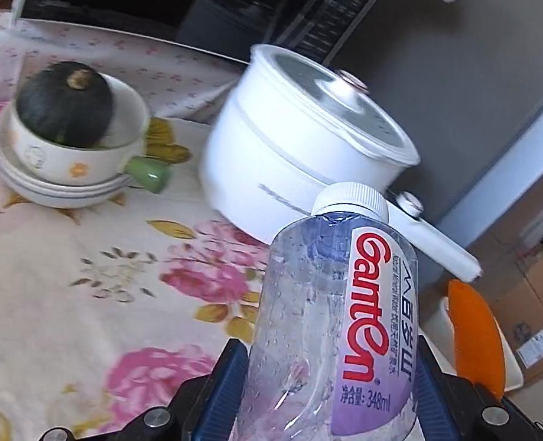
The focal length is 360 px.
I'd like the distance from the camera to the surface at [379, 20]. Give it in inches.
26.4 inches
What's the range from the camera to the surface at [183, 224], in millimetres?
402 millimetres
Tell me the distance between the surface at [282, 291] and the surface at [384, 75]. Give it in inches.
26.0 inches
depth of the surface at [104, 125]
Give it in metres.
0.323 metres
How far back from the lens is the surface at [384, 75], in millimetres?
660 millimetres
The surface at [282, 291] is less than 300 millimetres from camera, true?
yes
